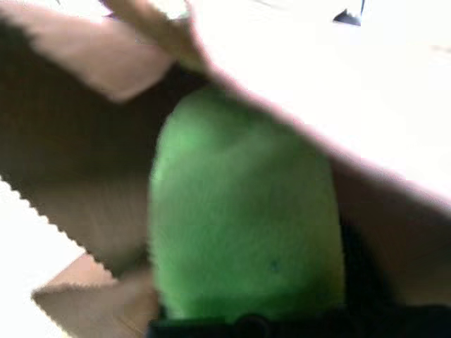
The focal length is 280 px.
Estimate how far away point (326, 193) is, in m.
0.069
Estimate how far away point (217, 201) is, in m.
0.061
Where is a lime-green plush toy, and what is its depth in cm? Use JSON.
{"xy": [244, 218], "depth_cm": 6.0}
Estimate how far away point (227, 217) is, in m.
0.060
